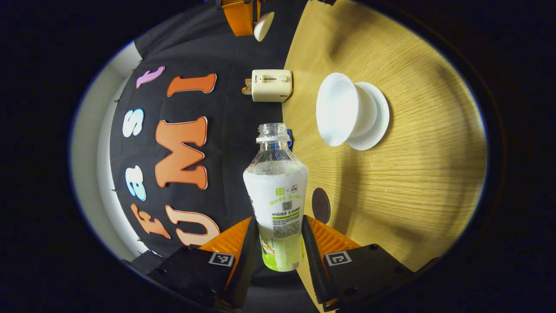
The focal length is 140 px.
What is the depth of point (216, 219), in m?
0.55
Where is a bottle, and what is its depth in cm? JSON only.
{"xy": [276, 174], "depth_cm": 9.9}
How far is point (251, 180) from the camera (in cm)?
10.3
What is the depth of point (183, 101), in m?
0.54
